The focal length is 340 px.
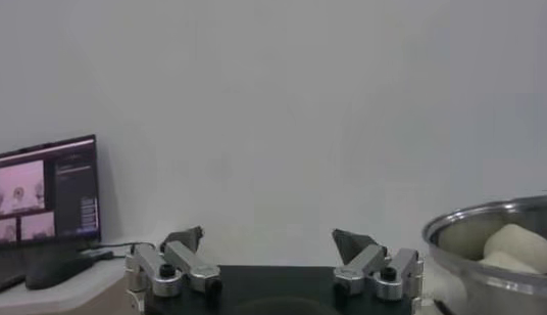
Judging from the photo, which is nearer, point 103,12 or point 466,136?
point 466,136

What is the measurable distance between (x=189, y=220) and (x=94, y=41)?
0.51 metres

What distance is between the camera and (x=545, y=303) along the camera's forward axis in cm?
26.1

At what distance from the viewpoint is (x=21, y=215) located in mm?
790

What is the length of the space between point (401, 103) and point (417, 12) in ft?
0.60

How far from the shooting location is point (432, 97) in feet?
2.22

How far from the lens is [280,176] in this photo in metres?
0.73

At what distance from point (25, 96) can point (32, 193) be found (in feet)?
0.87

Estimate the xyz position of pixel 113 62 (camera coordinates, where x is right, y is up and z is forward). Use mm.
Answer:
(-396, 233, 804)

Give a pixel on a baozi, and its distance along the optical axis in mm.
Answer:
(530, 249), 420 mm

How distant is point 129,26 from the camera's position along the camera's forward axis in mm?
796

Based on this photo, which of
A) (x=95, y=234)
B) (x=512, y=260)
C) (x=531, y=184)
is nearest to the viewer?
(x=512, y=260)

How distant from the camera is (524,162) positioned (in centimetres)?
64.7

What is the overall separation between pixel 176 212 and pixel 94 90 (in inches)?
14.62

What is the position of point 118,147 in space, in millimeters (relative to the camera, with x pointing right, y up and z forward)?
(-380, 24, 802)

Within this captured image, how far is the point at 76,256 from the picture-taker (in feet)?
1.86

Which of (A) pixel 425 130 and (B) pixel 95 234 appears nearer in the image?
(A) pixel 425 130

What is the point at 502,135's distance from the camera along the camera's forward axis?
25.73 inches
